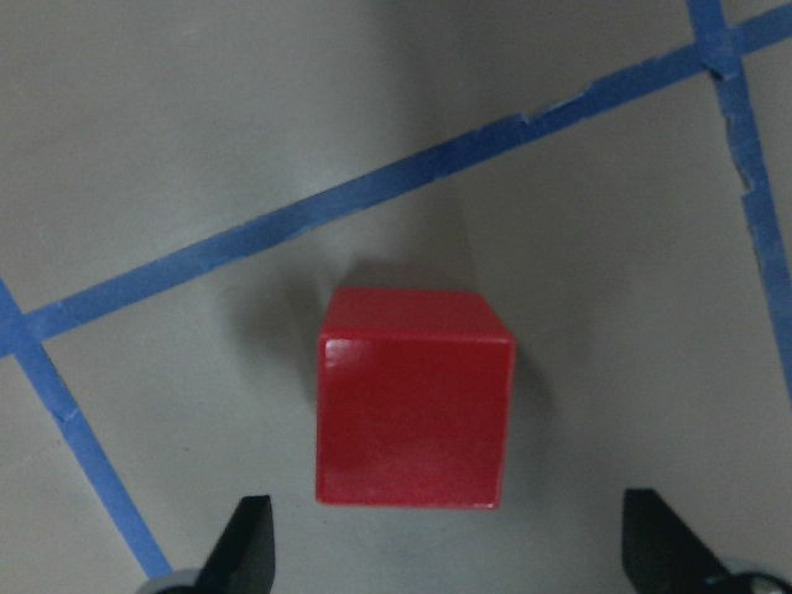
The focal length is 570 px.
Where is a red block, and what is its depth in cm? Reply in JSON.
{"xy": [413, 413], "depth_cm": 14.5}
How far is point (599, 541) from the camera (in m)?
0.214
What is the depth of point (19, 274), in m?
0.179
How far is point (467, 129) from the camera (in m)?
0.176
